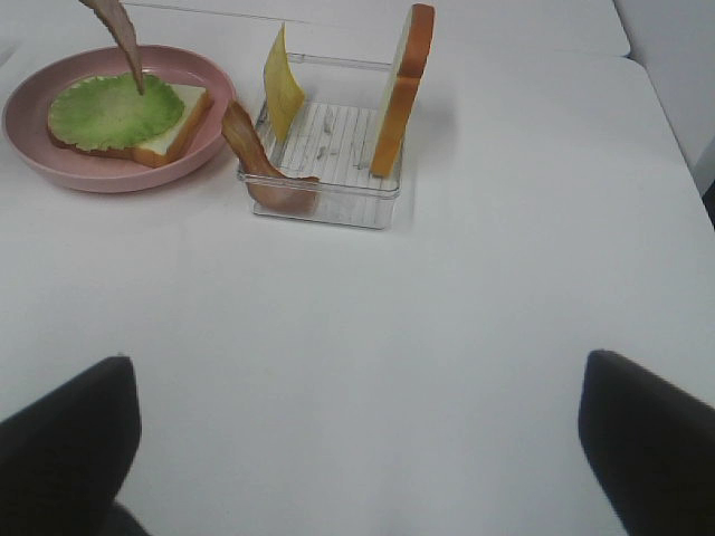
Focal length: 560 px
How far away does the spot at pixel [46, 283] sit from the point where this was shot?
Roughly 42.7 centimeters from the viewpoint.
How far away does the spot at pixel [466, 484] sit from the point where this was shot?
Roughly 34.4 centimeters from the viewpoint.
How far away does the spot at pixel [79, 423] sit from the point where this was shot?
Roughly 9.6 centimeters from the viewpoint.
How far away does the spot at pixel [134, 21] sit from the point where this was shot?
Roughly 68.2 centimeters from the viewpoint.
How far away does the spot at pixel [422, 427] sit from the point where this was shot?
Roughly 36.7 centimeters from the viewpoint.
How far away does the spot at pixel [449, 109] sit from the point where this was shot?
Roughly 59.5 centimeters from the viewpoint.
